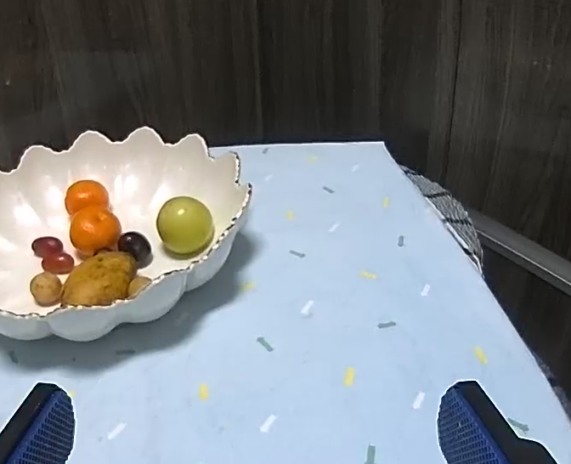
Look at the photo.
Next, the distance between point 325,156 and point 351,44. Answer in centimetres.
Around 17.1 centimetres.
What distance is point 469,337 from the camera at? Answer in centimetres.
Around 35.9 centimetres.
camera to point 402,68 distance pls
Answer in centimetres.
Around 60.2 centimetres.
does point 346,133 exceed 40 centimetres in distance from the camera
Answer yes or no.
Yes.
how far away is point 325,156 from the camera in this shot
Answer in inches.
Around 23.9 inches.
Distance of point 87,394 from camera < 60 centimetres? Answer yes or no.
Yes.
